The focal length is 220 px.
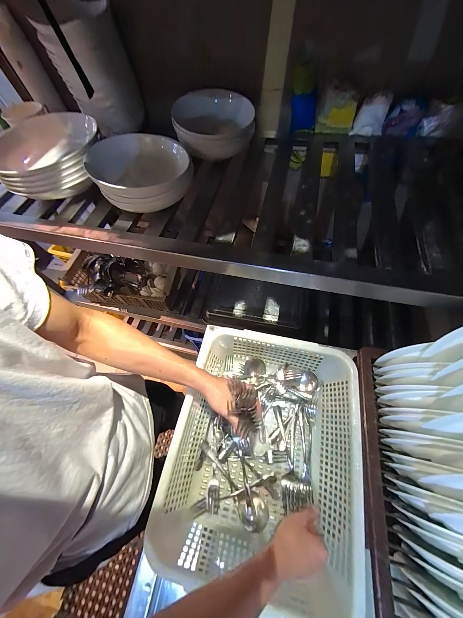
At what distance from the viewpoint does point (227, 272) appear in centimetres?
44.5

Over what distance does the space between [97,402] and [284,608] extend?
41.1 cm

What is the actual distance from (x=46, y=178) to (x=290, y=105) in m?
0.610

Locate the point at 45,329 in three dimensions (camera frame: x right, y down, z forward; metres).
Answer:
(-0.246, 0.027, 0.285)

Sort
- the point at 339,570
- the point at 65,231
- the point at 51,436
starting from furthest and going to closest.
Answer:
the point at 65,231 > the point at 339,570 > the point at 51,436

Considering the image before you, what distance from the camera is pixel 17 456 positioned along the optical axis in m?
0.216

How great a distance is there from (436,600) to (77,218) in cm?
92.4

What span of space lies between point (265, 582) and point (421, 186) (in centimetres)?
96.5

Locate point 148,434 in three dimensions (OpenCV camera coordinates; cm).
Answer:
(-18.1, 27.3, 47.1)

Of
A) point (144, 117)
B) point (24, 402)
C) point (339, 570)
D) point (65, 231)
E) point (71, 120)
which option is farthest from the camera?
point (144, 117)

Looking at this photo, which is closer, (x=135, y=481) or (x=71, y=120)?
(x=135, y=481)

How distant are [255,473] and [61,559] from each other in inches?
13.65

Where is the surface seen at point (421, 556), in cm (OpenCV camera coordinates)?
(28.7, 37.3, 32.6)

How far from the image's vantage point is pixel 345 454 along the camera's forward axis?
1.398ft

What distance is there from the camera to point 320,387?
0.551 metres

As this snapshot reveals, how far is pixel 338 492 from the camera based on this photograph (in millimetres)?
412

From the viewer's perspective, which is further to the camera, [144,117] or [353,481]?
[144,117]

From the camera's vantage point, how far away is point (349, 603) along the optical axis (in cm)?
31.3

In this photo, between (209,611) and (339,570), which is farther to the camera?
(339,570)

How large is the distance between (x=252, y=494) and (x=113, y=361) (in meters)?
0.402

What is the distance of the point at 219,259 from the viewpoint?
0.419 metres

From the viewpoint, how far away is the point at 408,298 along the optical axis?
0.383m

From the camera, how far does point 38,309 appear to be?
0.878ft
